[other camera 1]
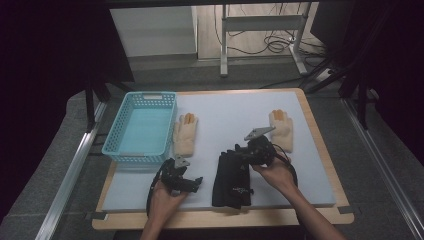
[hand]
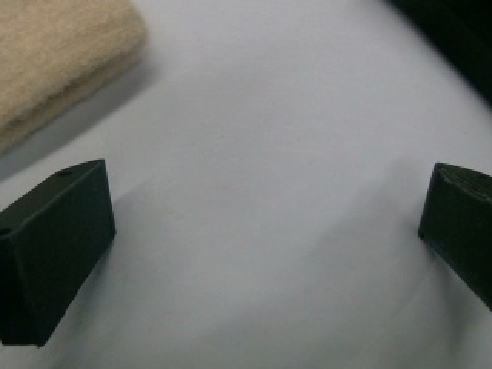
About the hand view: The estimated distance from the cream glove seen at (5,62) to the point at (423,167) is 13.2 centimetres.
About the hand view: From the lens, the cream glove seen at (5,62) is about 9.5 centimetres away.
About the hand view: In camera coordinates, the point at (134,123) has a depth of 11.4 centimetres.
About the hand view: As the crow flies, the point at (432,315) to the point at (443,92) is 8.0 centimetres.
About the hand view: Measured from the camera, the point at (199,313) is 8.9 centimetres away.
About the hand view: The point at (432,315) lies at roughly 9.0 centimetres from the camera.
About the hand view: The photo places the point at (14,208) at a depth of 6.5 centimetres.
